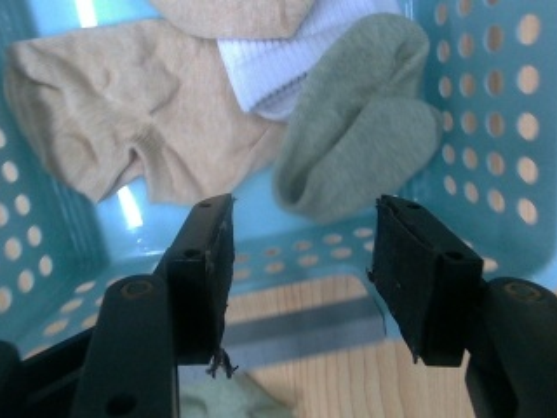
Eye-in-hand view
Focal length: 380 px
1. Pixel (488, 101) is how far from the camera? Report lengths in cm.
14.6 cm
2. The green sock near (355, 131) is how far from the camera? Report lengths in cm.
15.0 cm
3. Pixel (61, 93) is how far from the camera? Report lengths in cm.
16.3 cm
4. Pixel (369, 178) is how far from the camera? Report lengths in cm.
15.5 cm
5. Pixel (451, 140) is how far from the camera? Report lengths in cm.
17.3 cm
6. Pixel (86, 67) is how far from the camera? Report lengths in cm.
16.5 cm
